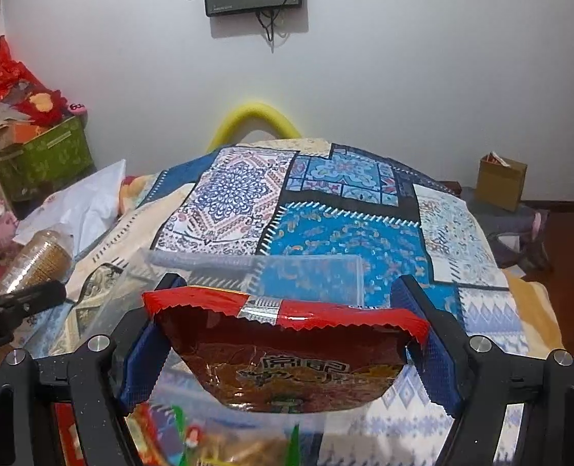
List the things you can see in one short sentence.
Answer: There are black gripper jaws, several shiny packages, a clear bin, a patterned cloth, a yellow arch-shaped object, a small cardboard box and a dark device on the wall.
The spot at pixel [184, 69] or the spot at pixel [311, 376], which one's closer? Answer in a sentence.
Answer: The spot at pixel [311, 376] is nearer the lens.
What depth does the camera see the spot at pixel [33, 85] at? Answer in a sentence.
Answer: The spot at pixel [33, 85] sits about 49.0 in away.
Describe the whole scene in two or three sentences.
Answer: A room with a plain pale wall has a surface covered by a blue, white and cream patchwork-patterned cloth, with a clear bin on it. In front, black jaws with blue pads grip a shiny red and brown package, and more colourful packages lie at the bottom of the view. Assorted items are piled on the left, and a small cardboard box sits at the back right.
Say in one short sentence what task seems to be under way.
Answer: A gripper is holding a packaged item over a clear bin, seemingly to pick it up or put it away.
What's the depth to the red snack bag seen at [296, 362]? Tell me briefly.
Answer: 3.6 in or so.
